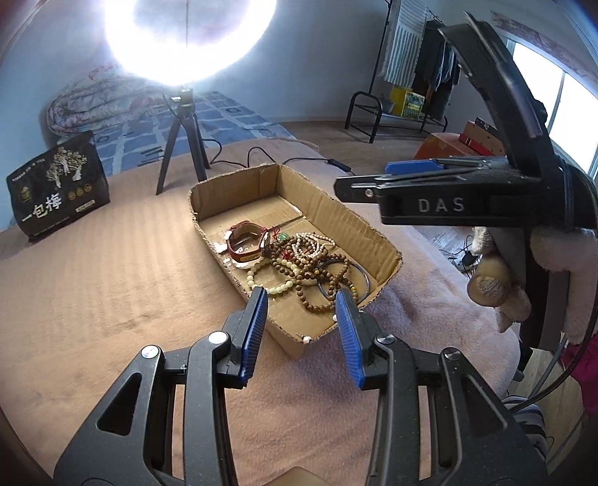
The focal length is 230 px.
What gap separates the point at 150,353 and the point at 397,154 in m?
1.905

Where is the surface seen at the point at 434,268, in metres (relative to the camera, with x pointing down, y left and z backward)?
(0.054, -0.227, -0.341)

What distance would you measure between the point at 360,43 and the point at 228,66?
123.1cm

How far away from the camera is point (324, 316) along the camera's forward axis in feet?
0.822

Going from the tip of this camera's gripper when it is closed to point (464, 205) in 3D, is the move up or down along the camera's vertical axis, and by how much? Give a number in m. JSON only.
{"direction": "up", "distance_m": 0.048}

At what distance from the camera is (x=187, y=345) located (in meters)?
0.205

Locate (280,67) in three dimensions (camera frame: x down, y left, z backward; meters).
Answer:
(-1.289, 0.154, -1.409)

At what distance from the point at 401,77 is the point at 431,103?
0.570 m

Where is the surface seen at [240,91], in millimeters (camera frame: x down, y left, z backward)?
(-1059, 440, -1406)

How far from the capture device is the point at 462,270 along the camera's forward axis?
2.537ft

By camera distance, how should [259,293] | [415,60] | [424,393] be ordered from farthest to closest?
[415,60]
[424,393]
[259,293]

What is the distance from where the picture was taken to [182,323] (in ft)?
0.727

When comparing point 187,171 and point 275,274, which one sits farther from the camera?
point 187,171

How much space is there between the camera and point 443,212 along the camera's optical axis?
0.085 m

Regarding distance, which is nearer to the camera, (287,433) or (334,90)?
(287,433)

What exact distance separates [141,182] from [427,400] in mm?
607

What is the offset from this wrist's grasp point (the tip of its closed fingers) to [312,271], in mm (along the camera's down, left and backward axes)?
(10, -15, -154)

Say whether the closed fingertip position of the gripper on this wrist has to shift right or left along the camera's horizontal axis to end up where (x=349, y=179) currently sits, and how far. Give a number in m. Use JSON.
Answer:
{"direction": "right", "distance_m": 0.034}

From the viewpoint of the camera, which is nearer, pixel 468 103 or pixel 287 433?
pixel 287 433

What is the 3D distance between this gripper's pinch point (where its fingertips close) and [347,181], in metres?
0.083

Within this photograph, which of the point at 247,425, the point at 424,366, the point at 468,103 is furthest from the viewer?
the point at 468,103

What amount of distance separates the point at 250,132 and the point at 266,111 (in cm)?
117.3

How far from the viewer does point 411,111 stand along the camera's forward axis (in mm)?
1813

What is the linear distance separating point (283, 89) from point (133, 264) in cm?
178.1

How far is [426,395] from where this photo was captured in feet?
0.619

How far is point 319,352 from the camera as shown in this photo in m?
0.226

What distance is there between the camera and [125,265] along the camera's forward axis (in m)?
0.256
